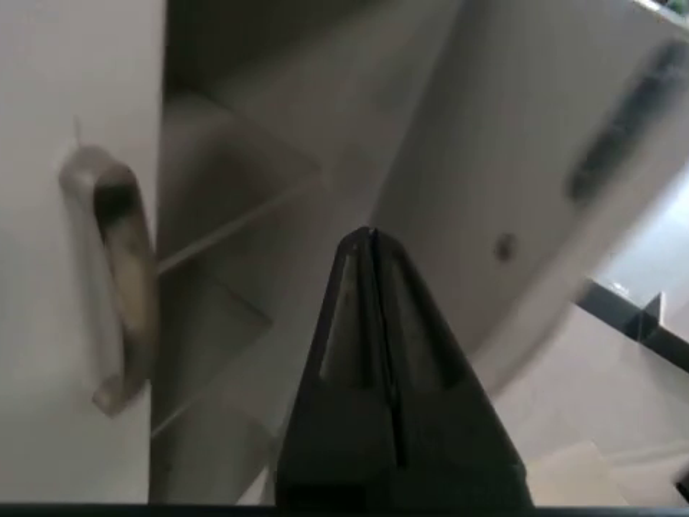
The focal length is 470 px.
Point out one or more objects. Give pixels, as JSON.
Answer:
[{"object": "inner shelves", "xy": [234, 216]}]

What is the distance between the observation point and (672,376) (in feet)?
2.229

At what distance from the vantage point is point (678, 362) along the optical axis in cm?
70.1

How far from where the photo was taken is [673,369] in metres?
0.688

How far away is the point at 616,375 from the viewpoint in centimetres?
68.2
